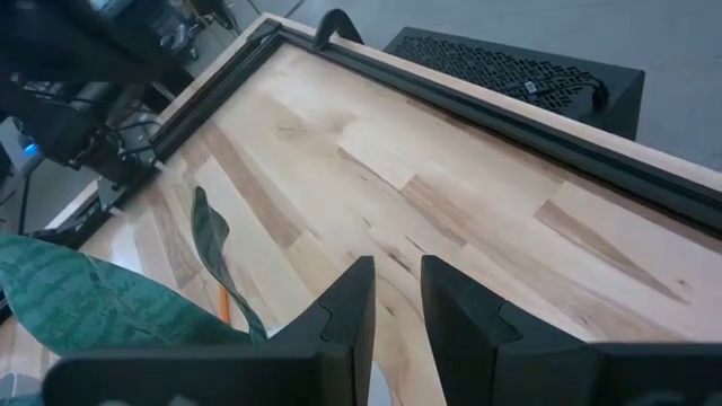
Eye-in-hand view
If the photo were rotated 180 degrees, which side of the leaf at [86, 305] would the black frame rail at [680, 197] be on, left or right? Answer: left
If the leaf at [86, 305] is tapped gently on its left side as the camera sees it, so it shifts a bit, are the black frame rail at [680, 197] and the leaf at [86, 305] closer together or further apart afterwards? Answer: closer together
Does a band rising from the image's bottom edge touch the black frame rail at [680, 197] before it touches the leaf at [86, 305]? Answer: no
